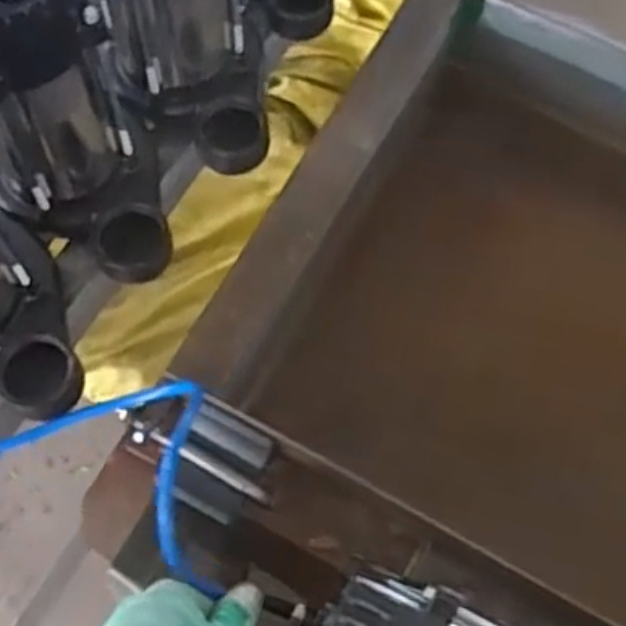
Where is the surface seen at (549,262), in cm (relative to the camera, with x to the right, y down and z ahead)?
(21.3, -4.6, 87.2)

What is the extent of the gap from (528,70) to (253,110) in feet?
0.99

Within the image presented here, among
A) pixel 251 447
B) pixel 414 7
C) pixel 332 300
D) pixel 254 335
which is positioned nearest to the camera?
pixel 251 447

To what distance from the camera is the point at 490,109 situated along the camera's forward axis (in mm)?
866

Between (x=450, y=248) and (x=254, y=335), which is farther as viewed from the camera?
(x=450, y=248)

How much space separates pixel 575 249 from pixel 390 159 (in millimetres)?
184

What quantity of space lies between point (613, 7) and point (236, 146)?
5.246 feet

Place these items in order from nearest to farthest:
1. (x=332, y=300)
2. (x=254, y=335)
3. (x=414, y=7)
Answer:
(x=254, y=335) → (x=414, y=7) → (x=332, y=300)

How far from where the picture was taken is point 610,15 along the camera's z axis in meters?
2.05

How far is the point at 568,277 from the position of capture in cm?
86.8

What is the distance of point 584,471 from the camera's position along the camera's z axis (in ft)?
2.76

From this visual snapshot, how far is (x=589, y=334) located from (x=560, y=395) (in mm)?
61

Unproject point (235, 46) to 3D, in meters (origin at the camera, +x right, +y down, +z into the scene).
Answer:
(-0.058, -0.197, 0.694)

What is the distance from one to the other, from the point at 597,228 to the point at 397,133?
0.20 meters

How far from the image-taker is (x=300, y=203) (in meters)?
0.70

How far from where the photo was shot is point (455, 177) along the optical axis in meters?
0.87

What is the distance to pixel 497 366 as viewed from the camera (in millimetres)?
869

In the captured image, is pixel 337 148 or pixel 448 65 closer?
pixel 337 148

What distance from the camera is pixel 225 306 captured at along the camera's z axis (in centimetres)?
67.7

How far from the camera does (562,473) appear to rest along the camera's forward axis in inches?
33.26

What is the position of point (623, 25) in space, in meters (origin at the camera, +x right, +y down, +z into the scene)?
(0.649, -0.605, 2.023)

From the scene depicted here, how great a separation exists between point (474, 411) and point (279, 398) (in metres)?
0.18

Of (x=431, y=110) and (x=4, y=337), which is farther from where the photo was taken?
(x=431, y=110)
